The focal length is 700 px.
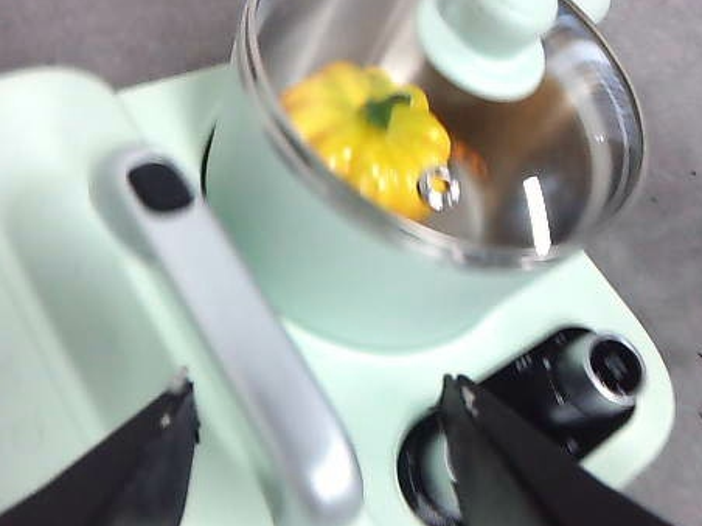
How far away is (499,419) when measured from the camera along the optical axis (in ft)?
0.338

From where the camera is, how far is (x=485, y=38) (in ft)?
0.756

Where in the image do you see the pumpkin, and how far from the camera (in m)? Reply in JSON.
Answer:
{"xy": [371, 137], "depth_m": 0.280}

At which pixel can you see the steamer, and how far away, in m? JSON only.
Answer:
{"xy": [326, 280], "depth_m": 0.255}

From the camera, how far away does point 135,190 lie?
8.43 inches

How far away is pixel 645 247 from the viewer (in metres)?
0.464

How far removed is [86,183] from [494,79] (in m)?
0.148

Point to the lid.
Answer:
[544,155]

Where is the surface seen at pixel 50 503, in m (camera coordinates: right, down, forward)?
(-0.035, 0.028, 0.083)

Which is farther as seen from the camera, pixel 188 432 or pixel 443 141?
pixel 443 141

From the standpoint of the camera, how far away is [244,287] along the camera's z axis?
0.698 feet

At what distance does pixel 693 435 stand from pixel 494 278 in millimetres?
236

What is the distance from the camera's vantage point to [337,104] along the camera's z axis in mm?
283

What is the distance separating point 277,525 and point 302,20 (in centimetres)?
18.6

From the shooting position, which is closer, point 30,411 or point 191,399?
point 191,399

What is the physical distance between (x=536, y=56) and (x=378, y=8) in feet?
0.274

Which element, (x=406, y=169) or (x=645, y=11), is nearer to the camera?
(x=406, y=169)

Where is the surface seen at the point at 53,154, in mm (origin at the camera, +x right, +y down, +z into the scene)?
(-108, -39, 251)

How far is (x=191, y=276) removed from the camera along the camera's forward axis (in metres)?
0.210

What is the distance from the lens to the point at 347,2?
28.8 cm
